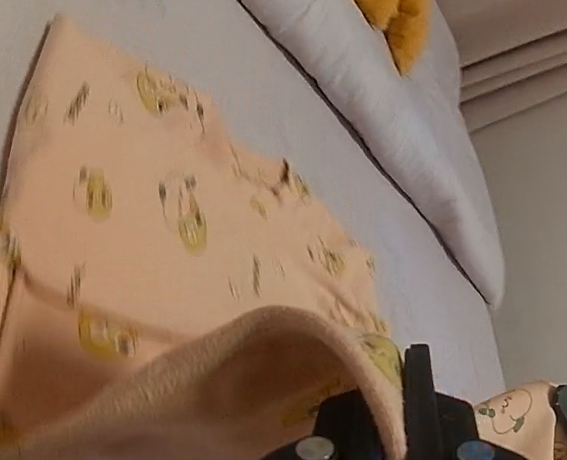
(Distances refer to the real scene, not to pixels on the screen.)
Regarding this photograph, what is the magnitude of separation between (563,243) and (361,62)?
118.6 cm

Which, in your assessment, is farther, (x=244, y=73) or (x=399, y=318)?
(x=399, y=318)

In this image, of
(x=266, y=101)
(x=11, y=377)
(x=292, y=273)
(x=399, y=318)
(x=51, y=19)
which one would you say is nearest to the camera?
(x=11, y=377)

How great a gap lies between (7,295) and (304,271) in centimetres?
29.6

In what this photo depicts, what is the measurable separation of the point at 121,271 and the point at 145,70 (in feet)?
0.557

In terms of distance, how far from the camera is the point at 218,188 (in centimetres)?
39.7

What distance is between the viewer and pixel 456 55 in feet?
4.536

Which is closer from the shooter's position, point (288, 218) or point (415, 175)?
point (288, 218)

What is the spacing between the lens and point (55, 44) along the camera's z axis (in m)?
0.275

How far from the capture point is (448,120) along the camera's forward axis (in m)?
1.106

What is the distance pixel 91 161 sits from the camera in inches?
10.91

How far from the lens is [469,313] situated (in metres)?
0.946

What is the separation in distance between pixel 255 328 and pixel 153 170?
0.791ft

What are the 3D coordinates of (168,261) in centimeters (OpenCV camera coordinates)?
(-7.8, 2.0, 31.7)

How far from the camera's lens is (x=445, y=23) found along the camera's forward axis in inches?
53.07

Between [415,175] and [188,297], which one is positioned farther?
[415,175]

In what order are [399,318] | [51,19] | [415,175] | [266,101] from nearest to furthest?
[51,19], [266,101], [399,318], [415,175]

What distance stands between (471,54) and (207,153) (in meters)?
1.497

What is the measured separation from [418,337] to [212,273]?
0.415 meters

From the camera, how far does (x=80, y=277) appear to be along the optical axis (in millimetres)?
246

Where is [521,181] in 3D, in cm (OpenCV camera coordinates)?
(85.2, -18.1, 157.7)

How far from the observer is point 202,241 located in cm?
35.8

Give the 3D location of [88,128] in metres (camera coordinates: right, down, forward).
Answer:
(-0.126, -0.062, 0.282)
